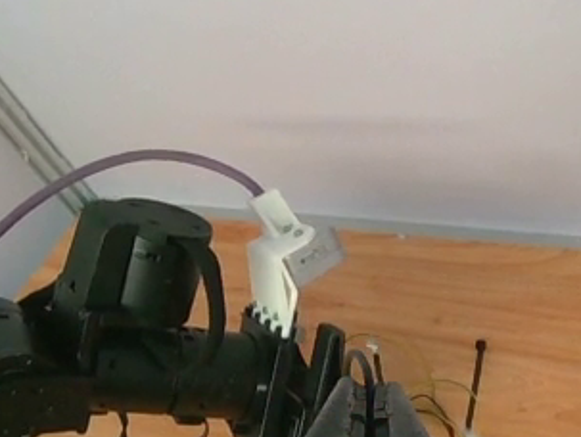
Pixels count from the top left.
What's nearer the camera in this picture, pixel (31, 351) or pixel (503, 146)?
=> Pixel (31, 351).
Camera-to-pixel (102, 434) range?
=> Roughly 73.8 centimetres.
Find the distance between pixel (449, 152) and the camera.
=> Roughly 67.5 centimetres.
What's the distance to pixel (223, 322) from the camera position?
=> Roughly 43.5 centimetres.
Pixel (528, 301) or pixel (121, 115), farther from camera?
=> Pixel (121, 115).
